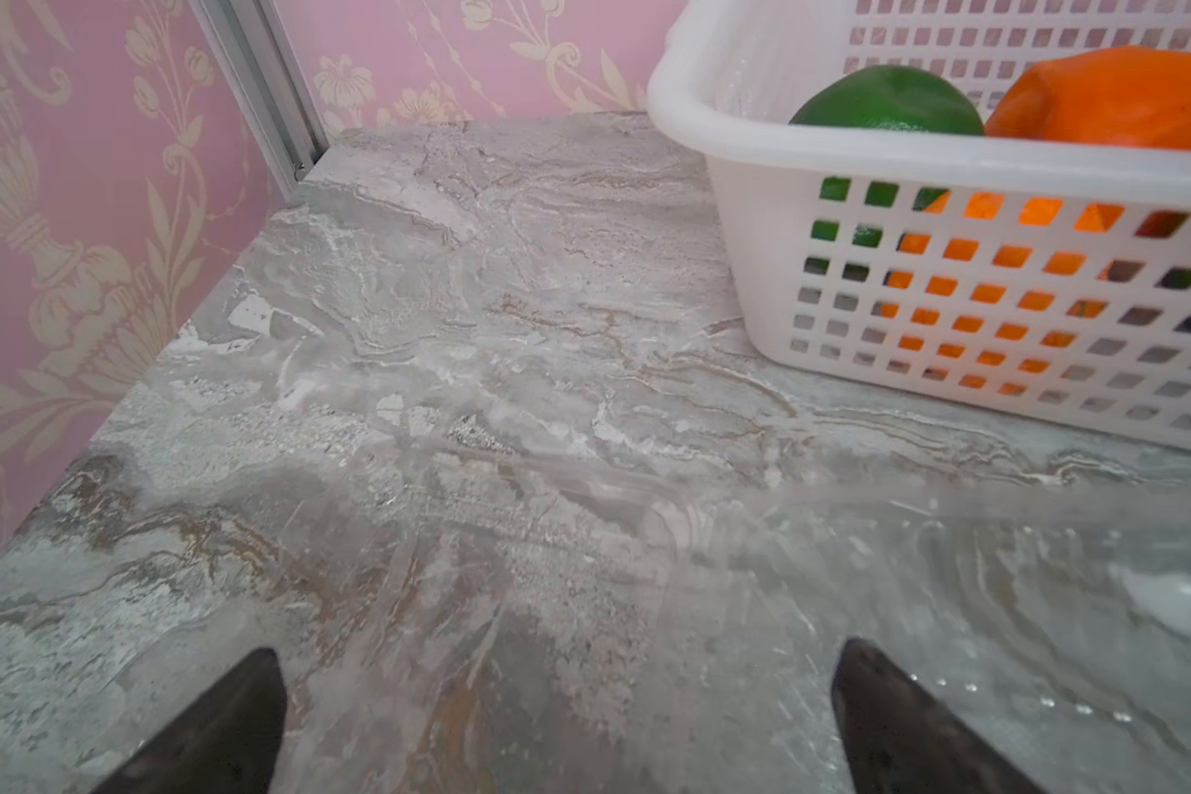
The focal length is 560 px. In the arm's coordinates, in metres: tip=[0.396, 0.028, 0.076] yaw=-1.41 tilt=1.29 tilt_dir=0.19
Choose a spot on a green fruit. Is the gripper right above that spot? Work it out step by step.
Green fruit: pixel (902, 99)
Going straight down, the gripper lands at: (587, 774)
Gap right in the picture ≈ 0.126 m
Gap up in the picture ≈ 0.170 m
Picture right, in the arm's axes = (cos(yaw), sin(yaw)) = (cos(-1.41), sin(-1.41)) = (0.160, -0.987)
Picture up, in the arm's axes = (-sin(yaw), cos(yaw)) = (0.987, 0.160)
Move = gap right * picture right + gap up * picture up = 0.126 * (0.160, -0.987) + 0.170 * (0.987, 0.160) = (0.188, -0.097) m
New position = tip + move = (0.396, 0.028) + (0.188, -0.097) = (0.584, -0.069) m
Length of the move = sqrt(0.188^2 + (-0.097)^2) = 0.212 m
Lined up (within 0.02 m)? 0.212 >= 0.02, so no
